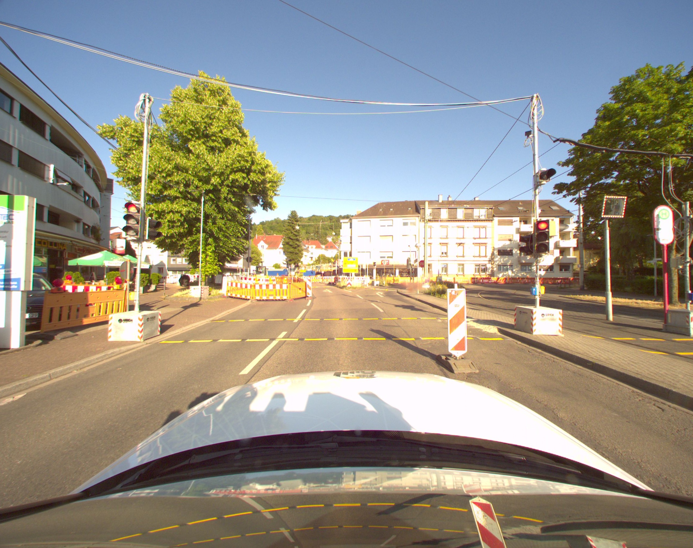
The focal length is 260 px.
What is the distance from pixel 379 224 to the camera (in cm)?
4916

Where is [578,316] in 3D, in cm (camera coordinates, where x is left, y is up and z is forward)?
(-876, -169, 1001)

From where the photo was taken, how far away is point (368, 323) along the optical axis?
26.3 feet

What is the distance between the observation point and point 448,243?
47155 mm

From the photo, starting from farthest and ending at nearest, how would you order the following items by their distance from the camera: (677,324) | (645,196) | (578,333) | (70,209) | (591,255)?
(591,255) > (70,209) > (645,196) > (677,324) > (578,333)

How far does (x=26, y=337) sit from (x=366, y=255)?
45.5m

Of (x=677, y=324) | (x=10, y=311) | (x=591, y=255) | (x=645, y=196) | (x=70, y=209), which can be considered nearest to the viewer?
(x=10, y=311)

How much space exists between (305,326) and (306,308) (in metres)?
4.23

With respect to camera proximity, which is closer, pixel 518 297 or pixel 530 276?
pixel 518 297

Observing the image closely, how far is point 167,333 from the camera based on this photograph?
7.07 metres

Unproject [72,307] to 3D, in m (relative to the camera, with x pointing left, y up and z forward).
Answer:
(7.36, -0.92, 6.83)

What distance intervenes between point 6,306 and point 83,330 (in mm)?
2116

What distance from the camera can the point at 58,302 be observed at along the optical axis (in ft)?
21.2

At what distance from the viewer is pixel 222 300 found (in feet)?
49.8

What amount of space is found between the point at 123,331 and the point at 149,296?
12.5 meters

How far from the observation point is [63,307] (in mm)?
6616

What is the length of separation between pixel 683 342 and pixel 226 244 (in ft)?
65.6

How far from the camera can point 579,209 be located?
14650mm

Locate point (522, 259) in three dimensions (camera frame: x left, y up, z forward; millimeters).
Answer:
(-30144, 2236, 45614)

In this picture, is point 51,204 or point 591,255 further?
point 591,255

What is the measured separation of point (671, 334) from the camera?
7.03m

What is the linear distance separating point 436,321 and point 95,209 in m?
35.8

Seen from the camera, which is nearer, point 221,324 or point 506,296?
point 221,324
